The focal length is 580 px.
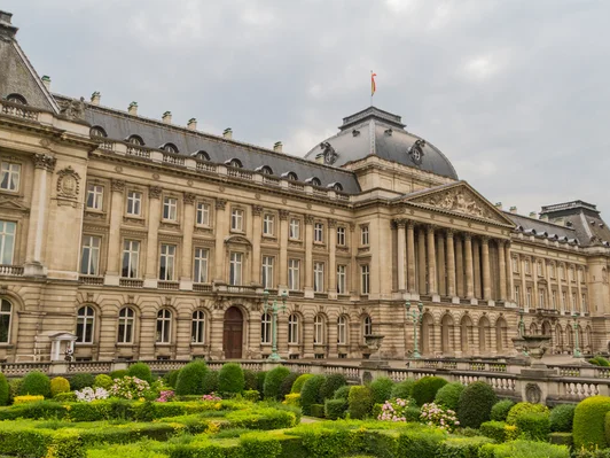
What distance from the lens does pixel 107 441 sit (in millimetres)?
16050

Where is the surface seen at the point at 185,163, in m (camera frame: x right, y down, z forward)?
(-9.99, -5.45, 48.69)

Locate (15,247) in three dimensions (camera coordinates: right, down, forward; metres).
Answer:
(-18.60, 1.18, 37.77)

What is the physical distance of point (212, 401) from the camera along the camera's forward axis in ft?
78.5

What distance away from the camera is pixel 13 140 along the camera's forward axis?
3771 cm

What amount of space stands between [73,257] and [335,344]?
87.1 ft

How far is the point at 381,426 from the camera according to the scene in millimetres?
18005

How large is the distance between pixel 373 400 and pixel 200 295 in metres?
24.6

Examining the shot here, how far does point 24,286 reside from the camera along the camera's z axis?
1446 inches

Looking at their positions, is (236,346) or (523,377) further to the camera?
(236,346)

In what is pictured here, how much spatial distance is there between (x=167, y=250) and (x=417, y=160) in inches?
1270

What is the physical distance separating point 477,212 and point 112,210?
4164 cm

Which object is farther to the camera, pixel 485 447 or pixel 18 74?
pixel 18 74

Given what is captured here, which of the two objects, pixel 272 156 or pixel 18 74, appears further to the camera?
pixel 272 156

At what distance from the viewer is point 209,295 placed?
47.9 meters

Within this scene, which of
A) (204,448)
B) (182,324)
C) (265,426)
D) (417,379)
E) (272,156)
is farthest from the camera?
(272,156)

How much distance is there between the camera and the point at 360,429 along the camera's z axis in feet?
57.5

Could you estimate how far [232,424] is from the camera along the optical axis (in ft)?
60.9

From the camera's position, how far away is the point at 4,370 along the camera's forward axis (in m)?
30.0

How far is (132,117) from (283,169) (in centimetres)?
1561

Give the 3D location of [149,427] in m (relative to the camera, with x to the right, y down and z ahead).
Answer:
(-4.63, 5.92, 17.44)

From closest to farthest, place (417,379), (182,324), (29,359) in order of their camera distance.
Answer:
1. (417,379)
2. (29,359)
3. (182,324)

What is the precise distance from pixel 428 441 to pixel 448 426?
6.50m
